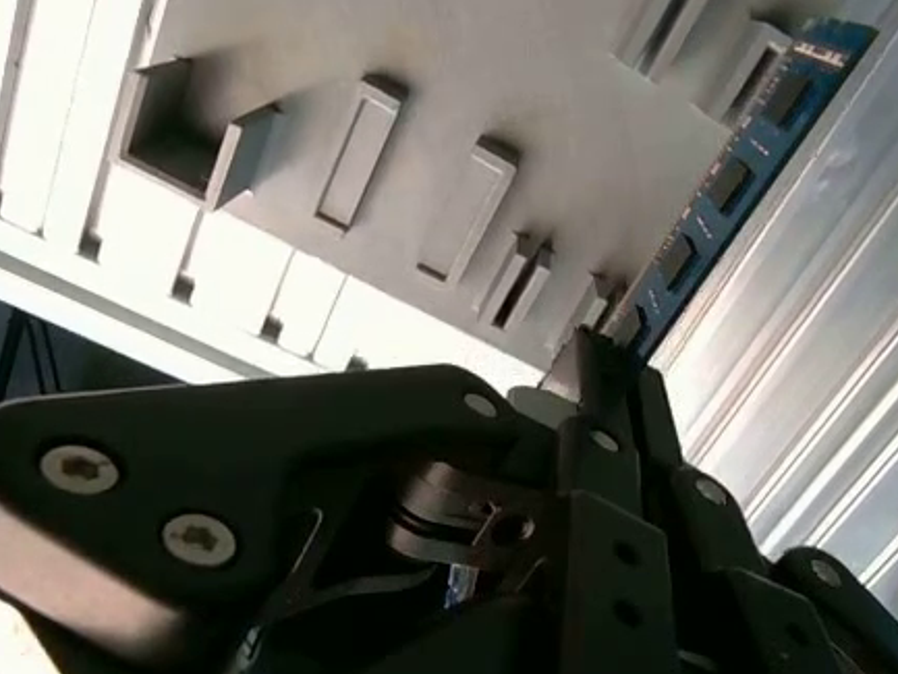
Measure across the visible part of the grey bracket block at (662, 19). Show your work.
True size ≈ 1.7 cm
Endpoints: (642, 8), (687, 34)
Apparent size = √((687 − 642)² + (34 − 8)²) = 52 px
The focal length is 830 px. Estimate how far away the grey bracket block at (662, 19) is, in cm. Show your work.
Depth = focal length × true size ÷ apparent size = 830 × 1.7 ÷ 52 = 27.1 cm
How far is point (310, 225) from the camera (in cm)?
32.4
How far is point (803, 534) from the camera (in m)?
0.410
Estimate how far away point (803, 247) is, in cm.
33.5
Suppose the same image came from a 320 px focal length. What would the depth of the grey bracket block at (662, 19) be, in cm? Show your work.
Depth = focal length × true size ÷ apparent size = 320 × 1.7 ÷ 52 = 10.5 cm
